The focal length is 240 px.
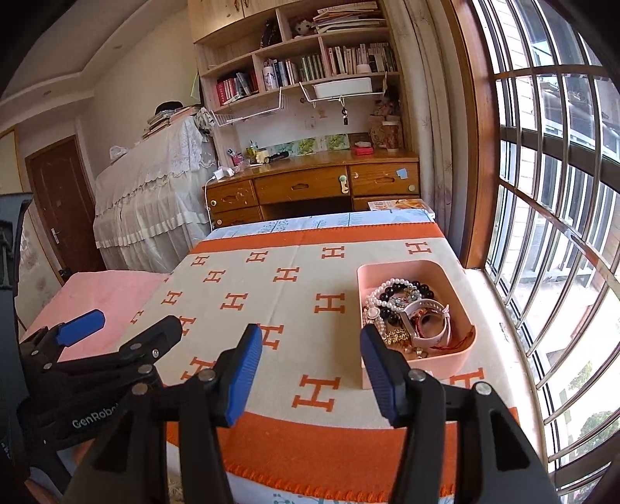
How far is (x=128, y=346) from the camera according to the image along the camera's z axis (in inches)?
3.57

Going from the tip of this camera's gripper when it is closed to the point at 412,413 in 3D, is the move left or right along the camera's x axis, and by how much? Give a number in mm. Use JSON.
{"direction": "right", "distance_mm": 32}

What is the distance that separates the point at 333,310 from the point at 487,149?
79.4 cm

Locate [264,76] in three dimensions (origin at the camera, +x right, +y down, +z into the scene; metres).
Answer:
(-0.273, -1.129, 1.052)

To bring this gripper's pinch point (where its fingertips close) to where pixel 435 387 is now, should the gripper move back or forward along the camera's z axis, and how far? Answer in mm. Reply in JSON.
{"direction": "back", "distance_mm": 63}

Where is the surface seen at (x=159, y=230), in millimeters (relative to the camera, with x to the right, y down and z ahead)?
(-1027, -247, 1356)

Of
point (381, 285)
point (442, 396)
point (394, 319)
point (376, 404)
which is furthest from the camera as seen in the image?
point (381, 285)

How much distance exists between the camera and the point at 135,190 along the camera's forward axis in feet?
4.397

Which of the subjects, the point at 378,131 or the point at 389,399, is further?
the point at 378,131

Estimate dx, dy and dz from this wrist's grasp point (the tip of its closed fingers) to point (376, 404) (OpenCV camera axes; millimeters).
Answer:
(68, 110, 86)

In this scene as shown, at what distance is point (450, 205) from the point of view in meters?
0.957

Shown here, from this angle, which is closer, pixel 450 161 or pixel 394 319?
pixel 394 319

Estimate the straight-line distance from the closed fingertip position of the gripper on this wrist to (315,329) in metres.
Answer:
0.202

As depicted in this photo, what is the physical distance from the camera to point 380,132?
121.8cm

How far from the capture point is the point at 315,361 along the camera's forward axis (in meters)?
0.279

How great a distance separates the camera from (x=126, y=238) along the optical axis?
56.86 inches

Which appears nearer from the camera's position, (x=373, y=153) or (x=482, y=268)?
(x=482, y=268)

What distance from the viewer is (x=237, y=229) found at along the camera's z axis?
709mm

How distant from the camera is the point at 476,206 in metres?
0.716

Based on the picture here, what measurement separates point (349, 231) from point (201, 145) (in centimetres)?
128.0

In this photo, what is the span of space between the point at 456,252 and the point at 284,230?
2.733 feet

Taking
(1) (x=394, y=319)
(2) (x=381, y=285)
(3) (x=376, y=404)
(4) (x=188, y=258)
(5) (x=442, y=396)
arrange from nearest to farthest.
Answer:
(5) (x=442, y=396) < (3) (x=376, y=404) < (1) (x=394, y=319) < (2) (x=381, y=285) < (4) (x=188, y=258)

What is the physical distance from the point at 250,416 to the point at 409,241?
0.430 metres

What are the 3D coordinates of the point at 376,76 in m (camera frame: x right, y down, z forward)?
(0.343, -1.003, 0.912)

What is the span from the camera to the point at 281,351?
11.86 inches

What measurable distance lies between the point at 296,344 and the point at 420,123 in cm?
101.6

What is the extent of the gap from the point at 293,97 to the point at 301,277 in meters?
1.455
